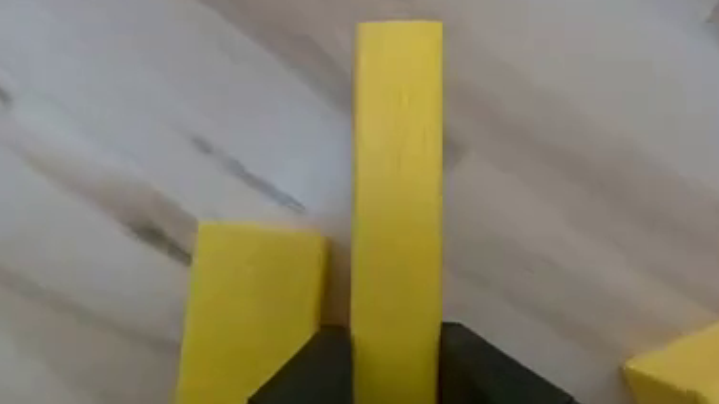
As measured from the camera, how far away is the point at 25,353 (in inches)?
4.93

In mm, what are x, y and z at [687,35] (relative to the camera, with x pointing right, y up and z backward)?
(66, 34, -131)

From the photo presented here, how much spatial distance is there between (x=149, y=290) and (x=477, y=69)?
8.2 cm

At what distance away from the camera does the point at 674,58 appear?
13.1 cm

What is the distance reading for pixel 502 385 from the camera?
0.258 feet

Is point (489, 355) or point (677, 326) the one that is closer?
point (489, 355)

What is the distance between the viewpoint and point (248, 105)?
0.130m

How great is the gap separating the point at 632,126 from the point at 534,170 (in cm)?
2.2

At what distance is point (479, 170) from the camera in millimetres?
129

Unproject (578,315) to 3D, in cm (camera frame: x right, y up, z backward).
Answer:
(4.4, -2.3, -12.6)

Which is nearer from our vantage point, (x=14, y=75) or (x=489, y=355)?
(x=489, y=355)

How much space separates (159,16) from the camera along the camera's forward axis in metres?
0.132

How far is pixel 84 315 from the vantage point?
0.414 feet

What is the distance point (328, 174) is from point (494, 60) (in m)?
0.041

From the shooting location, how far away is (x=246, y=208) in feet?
0.420

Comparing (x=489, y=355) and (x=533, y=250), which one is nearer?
(x=489, y=355)

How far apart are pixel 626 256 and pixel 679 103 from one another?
3.3cm

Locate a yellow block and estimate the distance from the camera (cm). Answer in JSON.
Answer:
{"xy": [397, 225], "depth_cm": 9.3}
